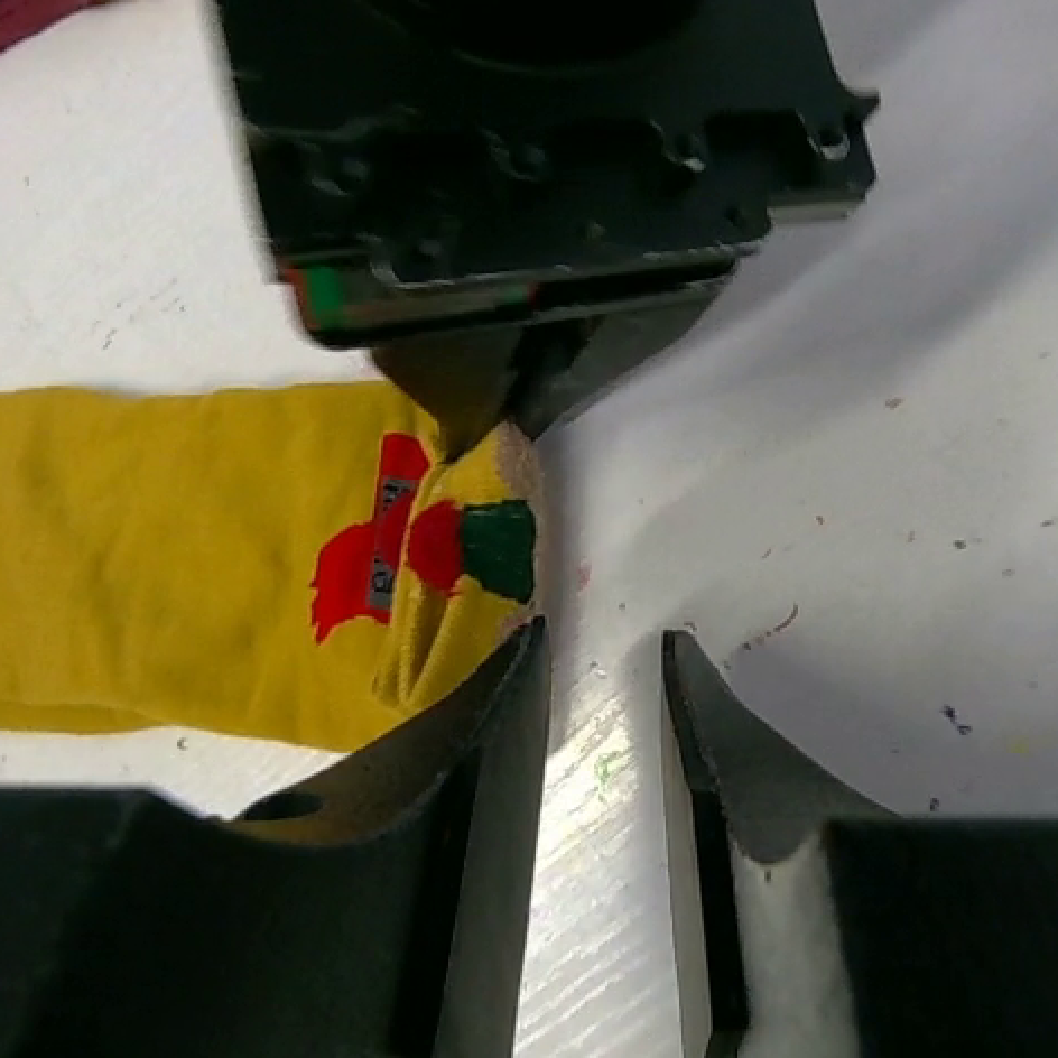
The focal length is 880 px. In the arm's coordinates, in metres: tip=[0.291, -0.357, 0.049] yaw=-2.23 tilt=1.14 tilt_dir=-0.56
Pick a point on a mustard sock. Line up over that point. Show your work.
Mustard sock: pixel (247, 561)
Spot straight below the gripper: (646, 668)
Offset right in the image ≈ -0.092 m
Offset up in the image ≈ 0.025 m
Image right, in the arm's axes = (cos(yaw), sin(yaw)) = (cos(-2.23), sin(-2.23)) = (-0.612, -0.790)
Image up, in the arm's axes = (-sin(yaw), cos(yaw)) = (0.790, -0.612)
Move = offset right · image right + offset up · image up = -0.092 · (-0.612, -0.790) + 0.025 · (0.790, -0.612) = (0.076, 0.057) m
Goal = tip + move = (0.291, -0.357) + (0.076, 0.057) = (0.367, -0.300) m
Length of the move = √(0.076² + 0.057²) = 0.095 m
Lined up to begin with (within 0.02 m)? 0.095 ≥ 0.02, so no
